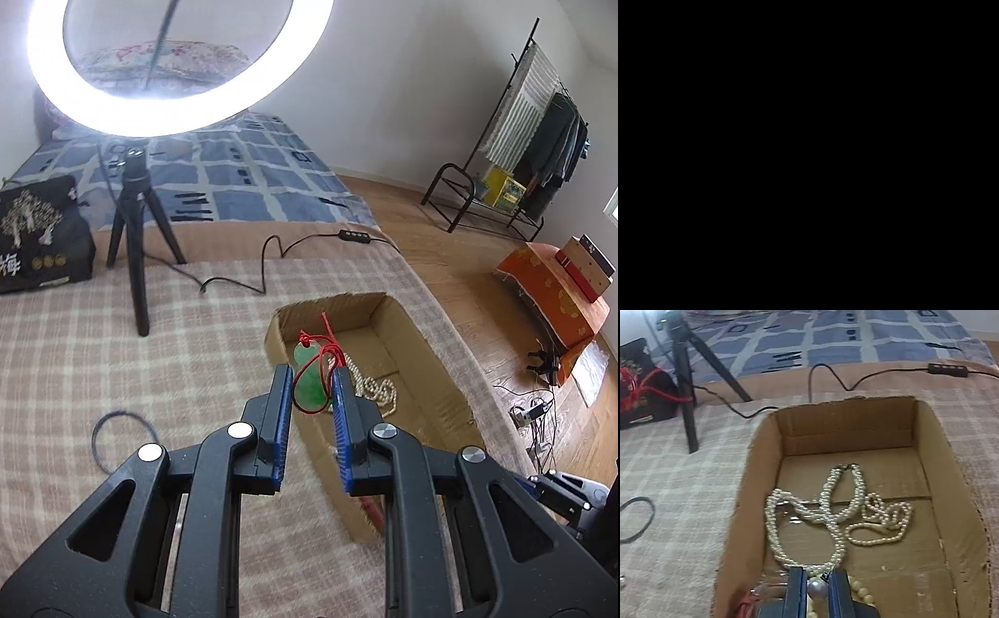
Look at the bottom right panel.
So how far away from us is the point at (824, 493) in this picture? Use m. No need to be exact. Number only.
0.31

Camera distance of the point at (976, 461)? Use m. No need to be exact. Number only.
0.33

Compared with the point at (829, 536), is the point at (873, 322) farther from the camera? Return a boolean.
true

Tell me the depth offset from the point at (928, 351) to the point at (822, 337). Use m. No need to be exact. Number only.
0.15

